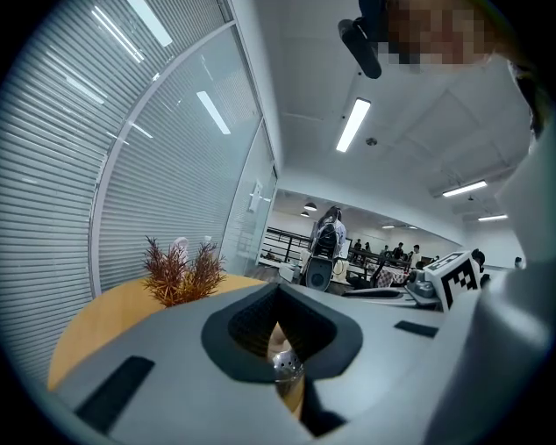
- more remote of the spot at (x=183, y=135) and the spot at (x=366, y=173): The spot at (x=366, y=173)
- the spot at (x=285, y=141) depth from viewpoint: 2.83 metres
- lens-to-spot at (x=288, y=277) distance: 2.79 metres
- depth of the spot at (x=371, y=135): 2.34 metres
